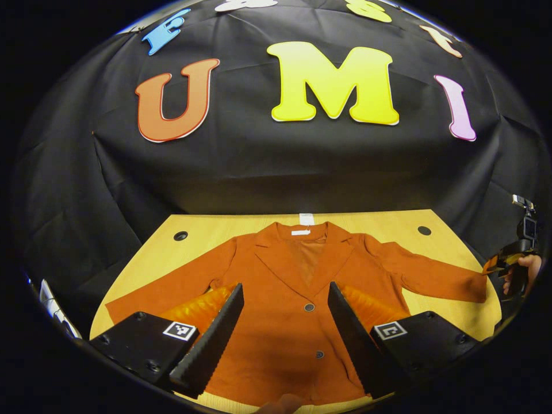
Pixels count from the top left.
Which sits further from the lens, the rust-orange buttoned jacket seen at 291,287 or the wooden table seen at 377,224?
the wooden table

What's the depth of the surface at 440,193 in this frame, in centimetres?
around 47.3 cm

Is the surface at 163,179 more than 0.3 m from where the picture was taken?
yes

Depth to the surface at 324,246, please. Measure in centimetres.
around 44.3 cm

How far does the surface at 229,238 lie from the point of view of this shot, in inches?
around 20.2 in

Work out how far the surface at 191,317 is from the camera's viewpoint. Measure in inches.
around 3.1 in

